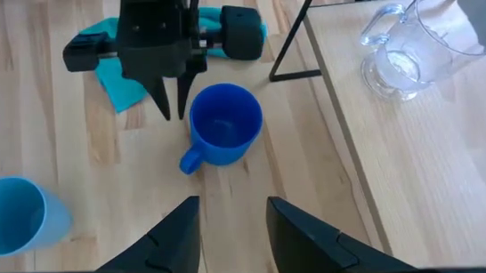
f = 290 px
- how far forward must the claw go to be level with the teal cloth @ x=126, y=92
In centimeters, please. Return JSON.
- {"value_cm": 34.2}
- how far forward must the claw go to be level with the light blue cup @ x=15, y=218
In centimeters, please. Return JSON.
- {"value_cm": 19.9}
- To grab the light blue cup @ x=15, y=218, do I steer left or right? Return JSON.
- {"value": "left"}
